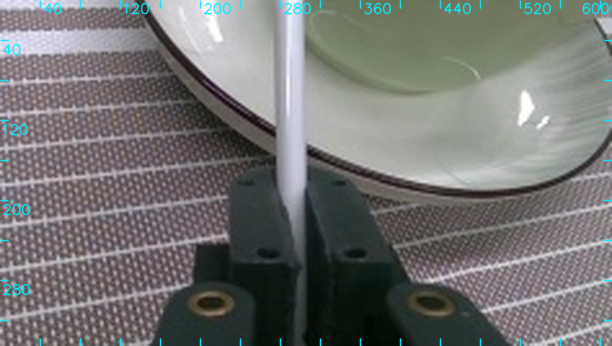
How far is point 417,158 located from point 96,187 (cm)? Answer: 10.1 cm.
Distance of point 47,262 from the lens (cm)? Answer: 13.5 cm.
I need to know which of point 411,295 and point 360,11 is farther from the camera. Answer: Point 360,11.
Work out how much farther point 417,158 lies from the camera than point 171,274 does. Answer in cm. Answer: 4.3 cm.
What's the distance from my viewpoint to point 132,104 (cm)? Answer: 17.4 cm.
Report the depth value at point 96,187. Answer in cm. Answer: 15.2 cm.
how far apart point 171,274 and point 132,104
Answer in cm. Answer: 6.0 cm.
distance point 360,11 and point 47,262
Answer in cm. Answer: 10.8 cm.
